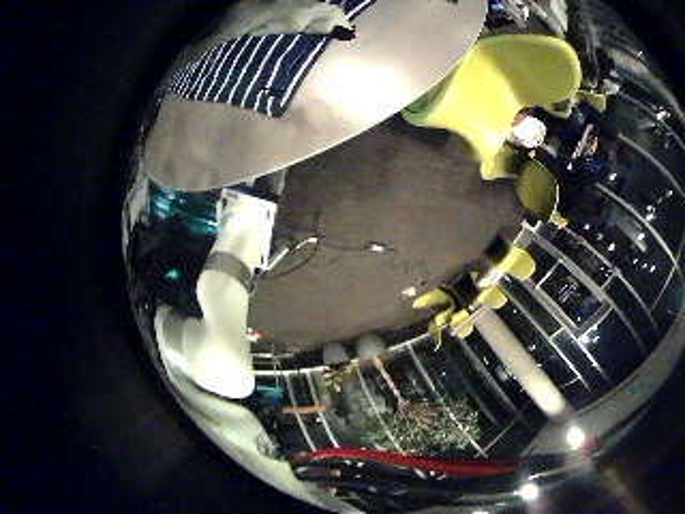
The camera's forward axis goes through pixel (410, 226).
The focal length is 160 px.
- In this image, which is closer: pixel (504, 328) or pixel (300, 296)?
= pixel (300, 296)
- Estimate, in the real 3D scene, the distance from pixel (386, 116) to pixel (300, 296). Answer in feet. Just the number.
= 5.8
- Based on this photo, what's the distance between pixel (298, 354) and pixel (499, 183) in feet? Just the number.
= 13.4
